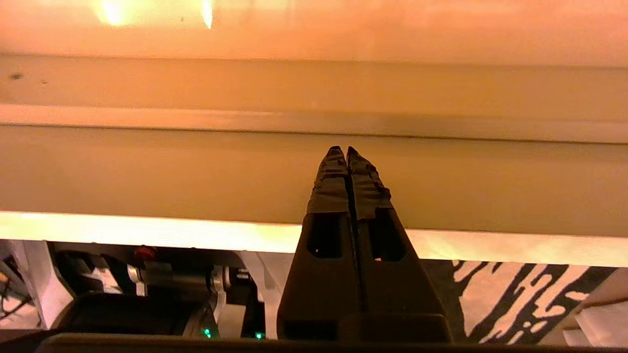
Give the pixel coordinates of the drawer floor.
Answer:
(196,171)

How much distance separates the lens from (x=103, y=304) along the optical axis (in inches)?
16.64

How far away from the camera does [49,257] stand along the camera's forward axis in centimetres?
49.3

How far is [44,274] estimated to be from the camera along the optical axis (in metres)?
0.510

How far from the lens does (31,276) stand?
1.674 ft

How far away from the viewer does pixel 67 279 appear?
0.522 m
